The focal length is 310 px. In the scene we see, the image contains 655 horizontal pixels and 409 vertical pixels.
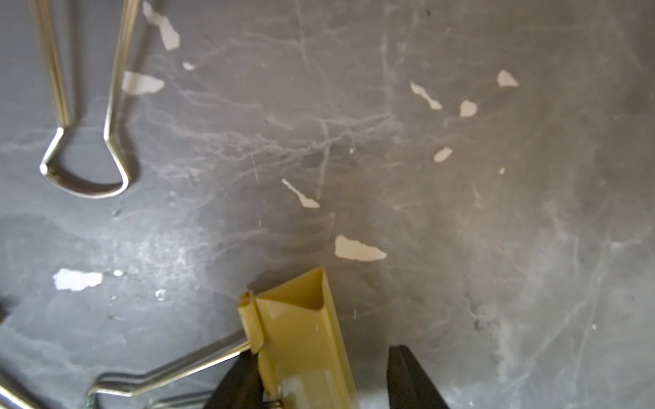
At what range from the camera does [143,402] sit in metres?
0.098

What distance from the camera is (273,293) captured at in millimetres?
92

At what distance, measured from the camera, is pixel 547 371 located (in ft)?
0.386

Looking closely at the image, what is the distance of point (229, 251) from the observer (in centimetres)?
8.8

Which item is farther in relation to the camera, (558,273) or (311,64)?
(558,273)

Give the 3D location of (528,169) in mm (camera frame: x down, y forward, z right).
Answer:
(-10, 94, 61)

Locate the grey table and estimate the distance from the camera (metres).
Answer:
(536, 149), 0.092 metres

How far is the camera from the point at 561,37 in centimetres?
8.4

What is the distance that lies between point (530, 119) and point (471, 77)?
2.2cm

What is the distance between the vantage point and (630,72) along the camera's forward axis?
0.294 feet

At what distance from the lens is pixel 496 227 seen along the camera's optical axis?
3.85 inches

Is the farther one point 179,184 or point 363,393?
point 363,393

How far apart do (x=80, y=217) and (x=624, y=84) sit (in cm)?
15.7

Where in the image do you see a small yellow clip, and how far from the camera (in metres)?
[290, 314], 0.085 metres

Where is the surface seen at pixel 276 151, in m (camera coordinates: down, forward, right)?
(-0.014, 0.082, -0.014)

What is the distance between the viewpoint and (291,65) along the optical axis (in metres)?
0.077

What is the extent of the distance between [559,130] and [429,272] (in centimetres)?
5.5

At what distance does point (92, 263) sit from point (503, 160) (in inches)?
4.73
